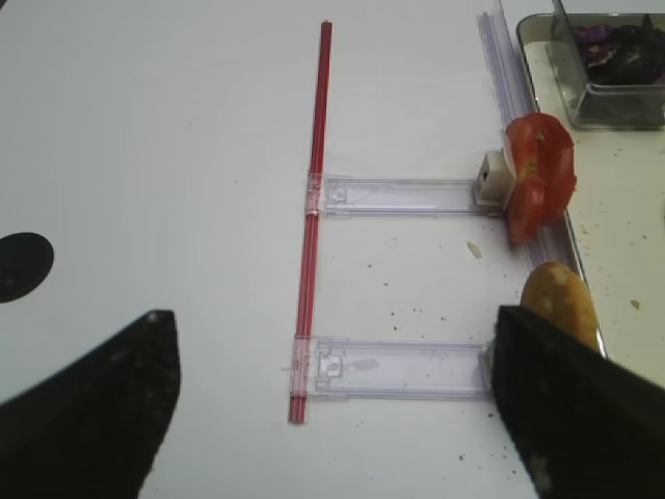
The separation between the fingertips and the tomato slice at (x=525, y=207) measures 26.1 cm.
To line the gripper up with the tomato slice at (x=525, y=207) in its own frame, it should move 13.0 cm to the right and 4.4 cm down.
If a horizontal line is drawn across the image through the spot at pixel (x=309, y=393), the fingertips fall above it.
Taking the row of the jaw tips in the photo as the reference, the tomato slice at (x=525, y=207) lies above it.
